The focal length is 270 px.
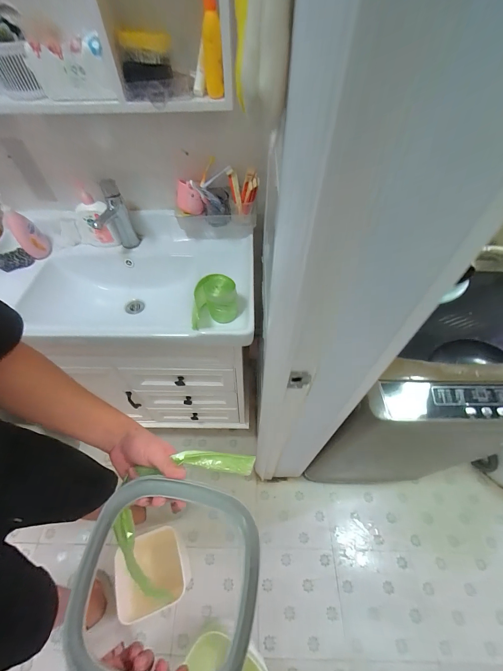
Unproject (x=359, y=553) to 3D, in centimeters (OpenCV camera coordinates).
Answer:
(42.1, 86.5, 103.5)

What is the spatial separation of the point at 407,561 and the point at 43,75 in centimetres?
176.1

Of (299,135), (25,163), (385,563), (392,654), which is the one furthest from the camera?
(385,563)

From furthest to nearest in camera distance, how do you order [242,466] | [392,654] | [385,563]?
[385,563]
[392,654]
[242,466]

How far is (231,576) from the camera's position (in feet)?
3.11

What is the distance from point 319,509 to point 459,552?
533 mm

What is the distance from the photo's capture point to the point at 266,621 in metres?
0.89

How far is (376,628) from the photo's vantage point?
897 millimetres

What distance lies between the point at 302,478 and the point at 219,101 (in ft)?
4.27

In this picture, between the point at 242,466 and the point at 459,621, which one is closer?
the point at 242,466

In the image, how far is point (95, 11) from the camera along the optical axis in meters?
0.48

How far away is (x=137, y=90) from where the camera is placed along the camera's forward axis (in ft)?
1.84

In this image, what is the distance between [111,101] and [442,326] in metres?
1.21

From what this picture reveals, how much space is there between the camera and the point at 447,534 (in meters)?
1.08

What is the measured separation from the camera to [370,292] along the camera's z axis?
1.869ft

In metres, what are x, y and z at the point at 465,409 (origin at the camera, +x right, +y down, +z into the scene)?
(0.438, 0.156, 0.567)

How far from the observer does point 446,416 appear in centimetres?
55.8

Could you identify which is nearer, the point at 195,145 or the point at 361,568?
the point at 195,145

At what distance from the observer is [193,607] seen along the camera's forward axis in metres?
0.89

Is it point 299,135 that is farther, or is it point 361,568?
point 361,568

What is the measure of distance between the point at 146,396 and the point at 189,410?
6.95 inches

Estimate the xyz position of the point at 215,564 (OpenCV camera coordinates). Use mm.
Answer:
(-142, 877, 974)

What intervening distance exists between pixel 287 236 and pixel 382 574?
1.26 metres
